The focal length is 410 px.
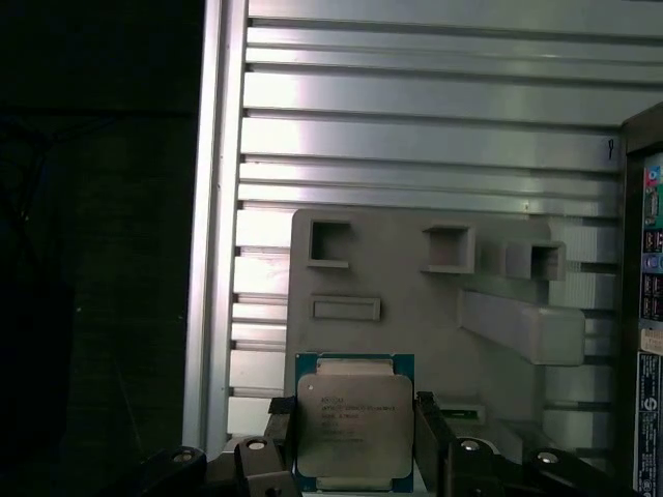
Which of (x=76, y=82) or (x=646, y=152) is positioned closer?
(x=646, y=152)

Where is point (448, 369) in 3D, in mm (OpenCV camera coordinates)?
(99, 97, 341)

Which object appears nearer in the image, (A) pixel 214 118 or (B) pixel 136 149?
(A) pixel 214 118

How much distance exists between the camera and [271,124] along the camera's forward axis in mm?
353

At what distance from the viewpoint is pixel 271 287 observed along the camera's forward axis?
1.150ft

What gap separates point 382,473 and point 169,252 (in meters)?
1.153

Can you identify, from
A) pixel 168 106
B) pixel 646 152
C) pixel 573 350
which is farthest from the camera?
pixel 168 106

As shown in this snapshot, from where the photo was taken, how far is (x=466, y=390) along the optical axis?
340 mm

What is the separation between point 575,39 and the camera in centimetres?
35.4

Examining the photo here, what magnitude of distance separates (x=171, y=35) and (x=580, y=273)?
1.263 m

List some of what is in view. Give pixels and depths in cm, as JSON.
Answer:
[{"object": "cpu", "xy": [356, 425], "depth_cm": 14.9}, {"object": "grey fixture plate", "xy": [414, 310], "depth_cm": 34.2}]

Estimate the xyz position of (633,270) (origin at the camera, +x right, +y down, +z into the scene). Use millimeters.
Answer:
(248, 15, 332)

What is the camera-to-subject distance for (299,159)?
1.159 feet

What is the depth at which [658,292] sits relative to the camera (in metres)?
0.314

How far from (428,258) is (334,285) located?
0.268 ft

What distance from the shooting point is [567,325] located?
8.00 inches

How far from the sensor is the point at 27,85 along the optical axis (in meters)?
1.191

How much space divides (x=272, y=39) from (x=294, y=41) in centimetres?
1.9
